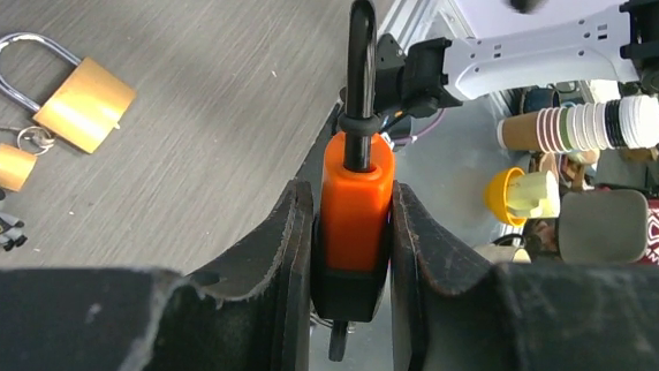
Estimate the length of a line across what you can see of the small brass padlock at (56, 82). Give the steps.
Physical size ≈ 6.1 cm
Opposite edges: (34, 119), (73, 55)
Apparent size = sqrt((73 - 34)^2 + (119 - 55)^2) = 75 px
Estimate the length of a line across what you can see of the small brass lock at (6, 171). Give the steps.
Physical size ≈ 3.0 cm
Opposite edges: (1, 187), (16, 147)
Apparent size = sqrt((16 - 1)^2 + (187 - 147)^2) = 43 px
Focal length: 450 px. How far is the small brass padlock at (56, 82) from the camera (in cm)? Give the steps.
Distance from the camera = focal length * physical size / apparent size = 450 * 6.1 / 75 = 36.6 cm
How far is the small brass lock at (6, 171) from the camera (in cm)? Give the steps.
Distance from the camera = focal length * physical size / apparent size = 450 * 3.0 / 43 = 31.4 cm
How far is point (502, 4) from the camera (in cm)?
82.9
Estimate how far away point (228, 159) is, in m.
0.480
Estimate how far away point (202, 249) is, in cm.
44.9
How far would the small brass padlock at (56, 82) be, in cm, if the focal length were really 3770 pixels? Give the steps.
Distance from the camera = focal length * physical size / apparent size = 3770 * 6.1 / 75 = 306.6 cm
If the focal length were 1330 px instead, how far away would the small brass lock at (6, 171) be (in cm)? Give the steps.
Distance from the camera = focal length * physical size / apparent size = 1330 * 3.0 / 43 = 92.8 cm
